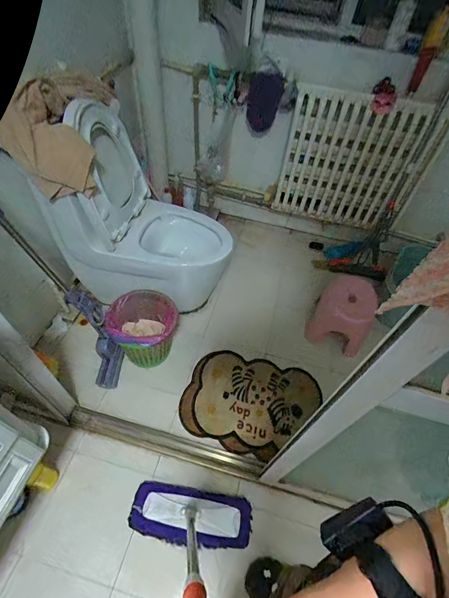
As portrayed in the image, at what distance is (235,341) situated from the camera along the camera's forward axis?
1908 mm

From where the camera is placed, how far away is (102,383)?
126.3cm

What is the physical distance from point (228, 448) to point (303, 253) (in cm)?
117.8

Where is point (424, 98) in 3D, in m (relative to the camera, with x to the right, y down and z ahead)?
(0.820, -0.822, 1.273)

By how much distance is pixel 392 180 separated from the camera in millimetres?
1633

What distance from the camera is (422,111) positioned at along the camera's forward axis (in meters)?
1.328

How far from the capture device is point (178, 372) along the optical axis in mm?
1344

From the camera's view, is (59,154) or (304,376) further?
(304,376)

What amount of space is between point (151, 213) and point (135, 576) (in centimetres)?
131.5

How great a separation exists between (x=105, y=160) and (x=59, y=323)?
2.489 feet

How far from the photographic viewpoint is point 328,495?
1.039m

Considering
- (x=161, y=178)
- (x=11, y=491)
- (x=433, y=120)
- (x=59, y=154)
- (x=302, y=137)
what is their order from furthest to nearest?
(x=161, y=178), (x=302, y=137), (x=433, y=120), (x=59, y=154), (x=11, y=491)

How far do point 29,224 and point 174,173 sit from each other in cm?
94.1

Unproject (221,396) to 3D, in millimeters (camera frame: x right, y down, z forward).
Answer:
(-15, 412, 1305)

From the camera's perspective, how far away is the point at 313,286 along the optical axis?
1.818 metres

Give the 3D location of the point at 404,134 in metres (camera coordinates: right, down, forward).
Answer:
(0.815, -0.744, 1.406)

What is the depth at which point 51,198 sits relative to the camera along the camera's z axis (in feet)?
3.462

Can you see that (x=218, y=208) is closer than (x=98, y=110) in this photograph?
No

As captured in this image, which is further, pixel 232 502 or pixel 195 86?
pixel 195 86

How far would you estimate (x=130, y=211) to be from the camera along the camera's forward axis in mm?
1306

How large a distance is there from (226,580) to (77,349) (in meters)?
1.094

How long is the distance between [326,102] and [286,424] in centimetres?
135.6

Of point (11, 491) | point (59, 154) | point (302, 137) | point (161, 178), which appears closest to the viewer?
point (11, 491)
